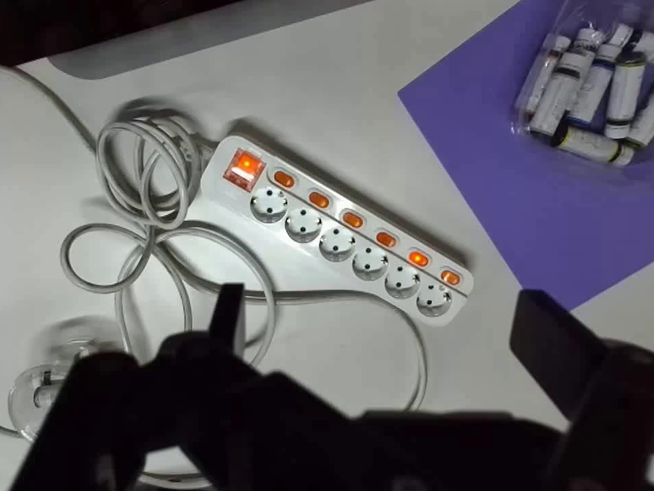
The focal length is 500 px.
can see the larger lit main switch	YES.
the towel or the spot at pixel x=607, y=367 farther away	Not in frame.
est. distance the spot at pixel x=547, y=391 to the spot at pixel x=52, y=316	59 cm.
